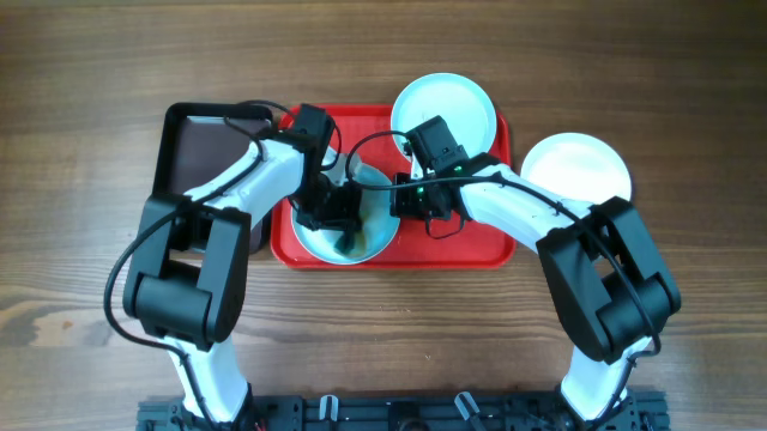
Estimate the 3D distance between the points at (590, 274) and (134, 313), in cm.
40.7
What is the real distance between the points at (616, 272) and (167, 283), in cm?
40.9
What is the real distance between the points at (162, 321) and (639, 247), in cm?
43.1
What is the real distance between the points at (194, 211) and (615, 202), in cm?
38.4
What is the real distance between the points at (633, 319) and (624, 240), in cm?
7.0
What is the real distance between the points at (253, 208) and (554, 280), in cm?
29.7
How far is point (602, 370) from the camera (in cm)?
55.1
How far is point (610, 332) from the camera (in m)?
0.476
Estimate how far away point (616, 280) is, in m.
0.497
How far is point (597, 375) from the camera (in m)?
0.572
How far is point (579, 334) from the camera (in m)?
0.505
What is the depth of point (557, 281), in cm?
48.9
